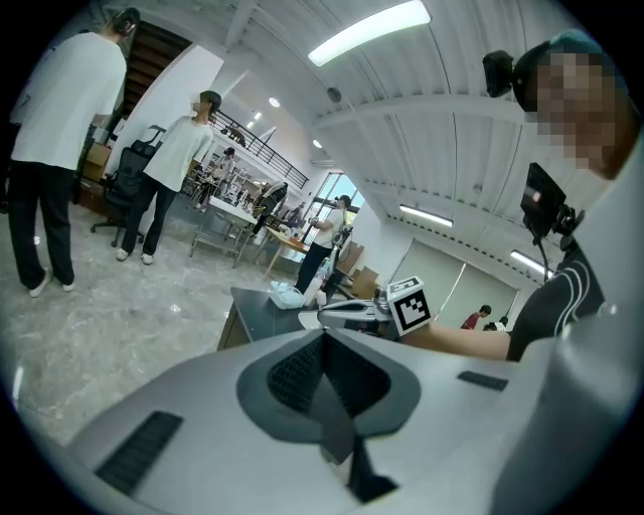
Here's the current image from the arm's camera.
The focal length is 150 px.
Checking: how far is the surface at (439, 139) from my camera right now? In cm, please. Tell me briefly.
About 119 cm from the camera.
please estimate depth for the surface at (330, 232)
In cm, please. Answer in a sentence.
The camera is 192 cm from the surface at (330, 232).
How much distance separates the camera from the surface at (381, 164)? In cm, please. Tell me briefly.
220 cm or so.
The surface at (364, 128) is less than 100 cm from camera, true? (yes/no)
no
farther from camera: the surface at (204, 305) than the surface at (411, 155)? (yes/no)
no
